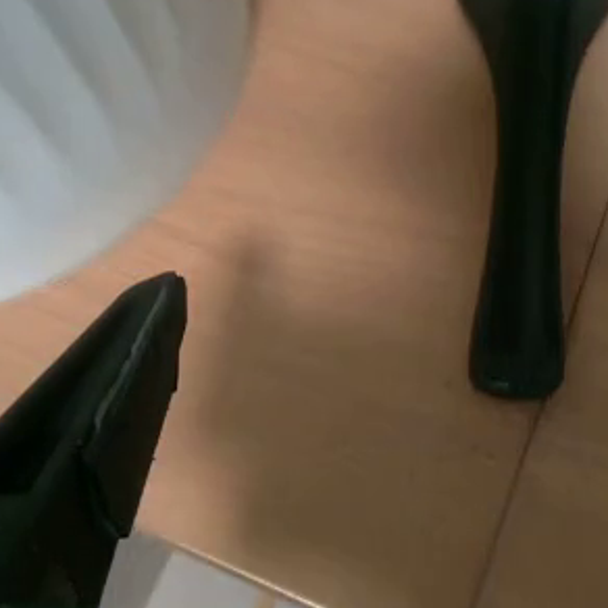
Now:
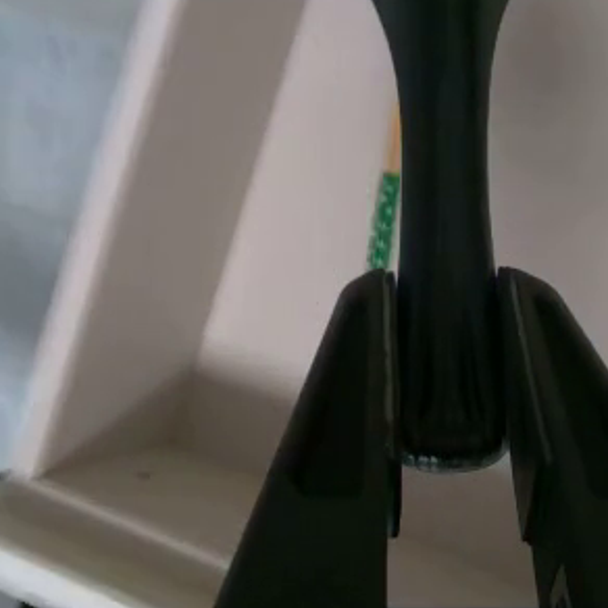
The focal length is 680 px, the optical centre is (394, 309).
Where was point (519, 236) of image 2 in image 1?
out of view
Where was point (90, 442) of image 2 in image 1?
out of view
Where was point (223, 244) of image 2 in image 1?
out of view
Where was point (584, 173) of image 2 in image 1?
out of view
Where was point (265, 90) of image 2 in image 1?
[151, 596]
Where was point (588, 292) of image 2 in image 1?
out of view
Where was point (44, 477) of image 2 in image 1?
out of view
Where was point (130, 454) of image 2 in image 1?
out of view
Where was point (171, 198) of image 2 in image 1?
out of view
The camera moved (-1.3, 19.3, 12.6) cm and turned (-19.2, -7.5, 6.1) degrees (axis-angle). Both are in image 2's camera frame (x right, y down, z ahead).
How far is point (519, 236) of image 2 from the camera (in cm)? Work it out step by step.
In image 1: out of view, so can't triangulate
Estimated depth ~ 44.4 cm
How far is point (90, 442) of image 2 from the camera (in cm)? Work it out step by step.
In image 1: out of view, so can't triangulate
Estimated depth ~ 37.6 cm
